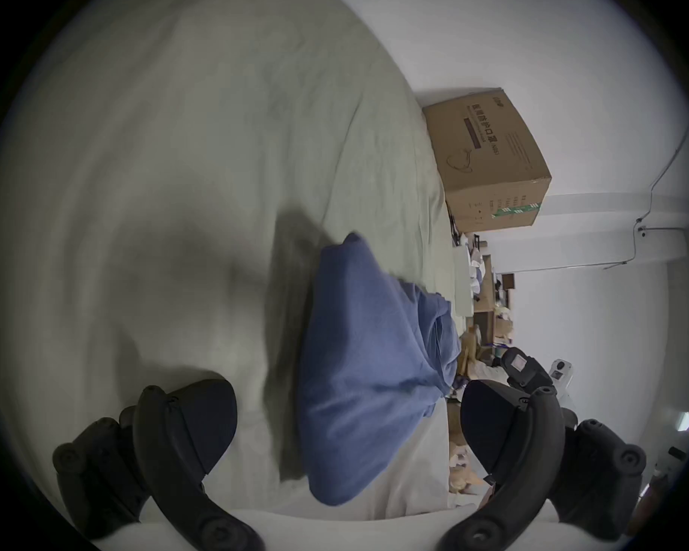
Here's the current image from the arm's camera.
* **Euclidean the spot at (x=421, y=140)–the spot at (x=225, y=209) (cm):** 67.7
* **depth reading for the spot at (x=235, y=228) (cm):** 9.4
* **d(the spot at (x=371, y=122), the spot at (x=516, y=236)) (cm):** 320.4
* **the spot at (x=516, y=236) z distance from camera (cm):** 234.0
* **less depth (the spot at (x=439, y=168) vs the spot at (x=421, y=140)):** spot at (x=421, y=140)
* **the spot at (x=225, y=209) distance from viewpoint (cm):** 8.9
